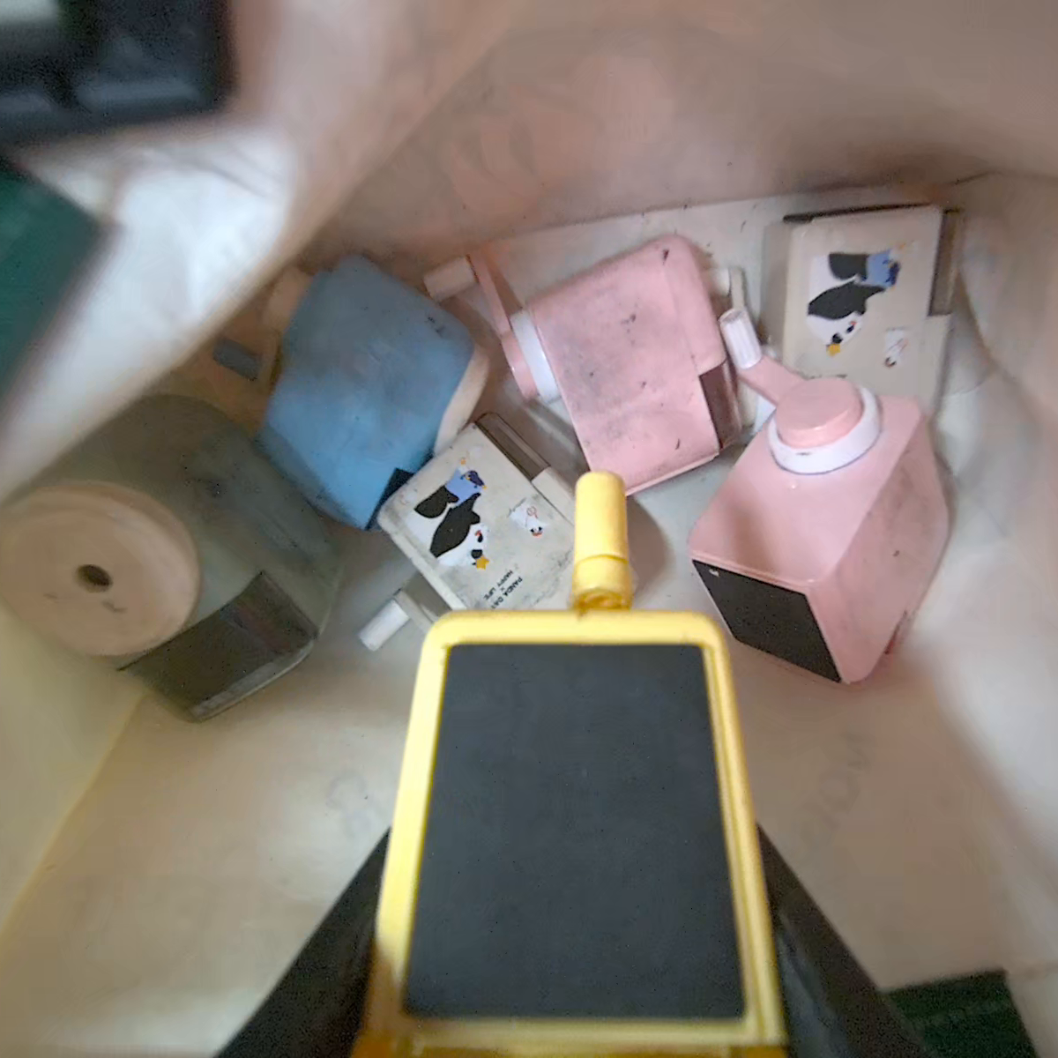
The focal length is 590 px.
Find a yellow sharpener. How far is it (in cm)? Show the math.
Location: (576, 824)
Edges: (402, 766), (746, 766)
Size in pixels = 746 - 402 = 344 px
Actual size ~ 4.3 cm
Depth = focal length * actual size / size in pixels = 590 * 4.3 / 344 = 7.4 cm
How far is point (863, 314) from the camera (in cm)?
21.2
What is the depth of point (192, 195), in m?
0.08
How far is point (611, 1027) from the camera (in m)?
0.06
